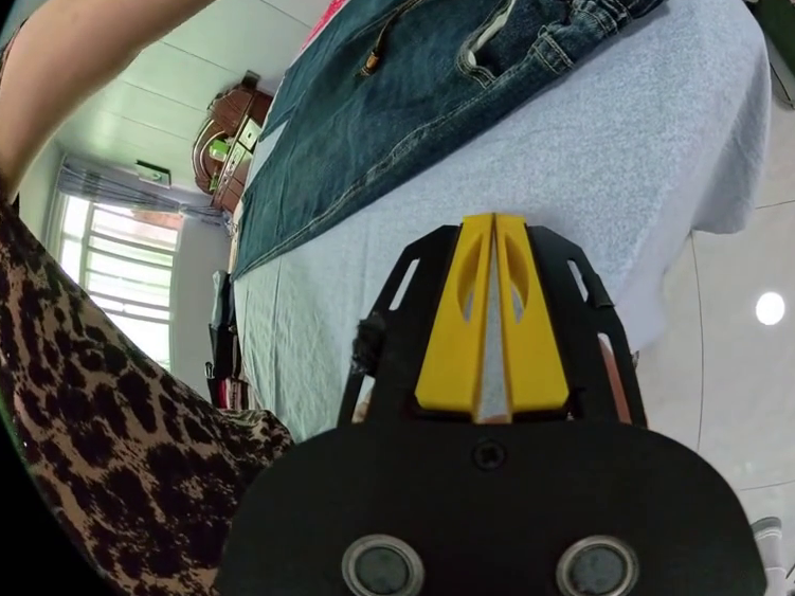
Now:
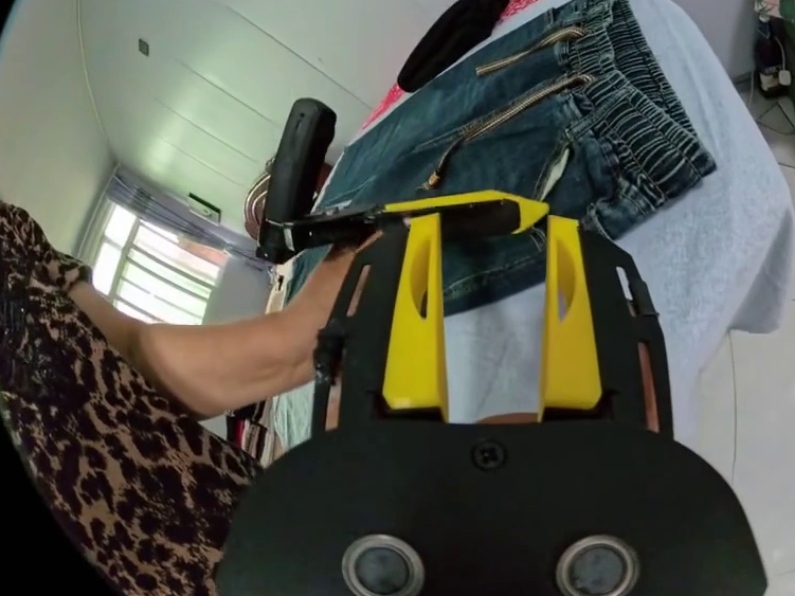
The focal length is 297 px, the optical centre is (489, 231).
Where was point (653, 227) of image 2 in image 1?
[614, 52]
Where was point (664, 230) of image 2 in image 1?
[627, 53]
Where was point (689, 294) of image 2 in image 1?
[666, 112]
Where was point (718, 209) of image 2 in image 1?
[686, 31]
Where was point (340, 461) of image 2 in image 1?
on the gripper
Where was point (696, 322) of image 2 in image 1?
[678, 142]
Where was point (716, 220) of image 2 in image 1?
[686, 41]
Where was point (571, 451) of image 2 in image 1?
on the gripper
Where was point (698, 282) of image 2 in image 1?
[674, 99]
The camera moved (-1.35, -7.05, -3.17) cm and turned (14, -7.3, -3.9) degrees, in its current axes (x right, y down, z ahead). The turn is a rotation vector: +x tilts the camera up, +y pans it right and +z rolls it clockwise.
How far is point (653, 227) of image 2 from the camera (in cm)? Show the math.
In image 1: (614, 52)
Lens distortion: too large to triangulate
Estimated depth ~ 21.7 cm
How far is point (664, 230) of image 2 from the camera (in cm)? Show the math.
In image 1: (627, 53)
Lens distortion: too large to triangulate
Estimated depth ~ 21.0 cm
